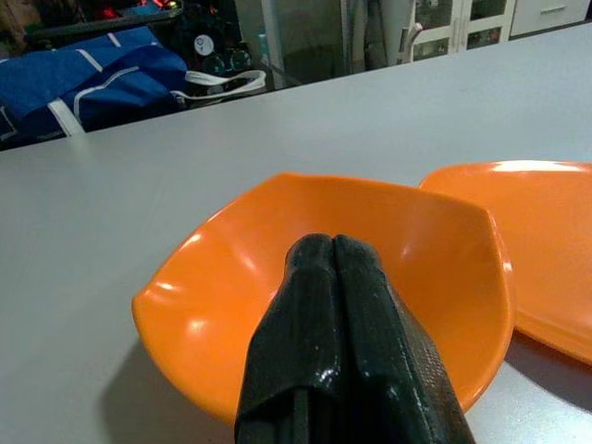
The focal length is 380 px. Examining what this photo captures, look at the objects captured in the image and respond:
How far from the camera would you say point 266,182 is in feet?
0.93

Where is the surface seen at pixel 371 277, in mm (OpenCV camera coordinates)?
(14, 10, 73)

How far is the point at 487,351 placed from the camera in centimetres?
14.5

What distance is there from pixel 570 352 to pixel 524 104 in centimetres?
40.0

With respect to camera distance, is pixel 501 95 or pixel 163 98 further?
pixel 163 98

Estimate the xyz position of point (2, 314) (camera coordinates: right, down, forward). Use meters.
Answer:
(-0.226, 0.069, 0.285)

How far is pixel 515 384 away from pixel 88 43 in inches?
33.06

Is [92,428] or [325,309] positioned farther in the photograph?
[92,428]

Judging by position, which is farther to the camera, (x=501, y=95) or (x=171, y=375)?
(x=501, y=95)

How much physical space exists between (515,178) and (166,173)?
0.38 m

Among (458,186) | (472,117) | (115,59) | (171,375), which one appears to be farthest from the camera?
(115,59)

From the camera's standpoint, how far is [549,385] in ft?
0.61

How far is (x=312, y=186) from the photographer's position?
0.28 metres

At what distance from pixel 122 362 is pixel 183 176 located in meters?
0.26

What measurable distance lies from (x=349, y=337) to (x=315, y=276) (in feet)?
0.05

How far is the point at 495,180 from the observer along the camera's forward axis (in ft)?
1.12

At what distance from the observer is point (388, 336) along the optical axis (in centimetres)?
6.1

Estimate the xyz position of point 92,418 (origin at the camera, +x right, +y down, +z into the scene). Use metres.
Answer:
(-0.114, 0.107, 0.206)

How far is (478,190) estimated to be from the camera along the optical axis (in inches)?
13.13

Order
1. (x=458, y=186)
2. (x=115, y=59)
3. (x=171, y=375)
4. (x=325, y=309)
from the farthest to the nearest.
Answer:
(x=115, y=59) > (x=458, y=186) > (x=171, y=375) > (x=325, y=309)

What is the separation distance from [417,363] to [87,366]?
241 millimetres

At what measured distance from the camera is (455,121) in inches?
18.54

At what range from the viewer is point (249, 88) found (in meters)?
0.75
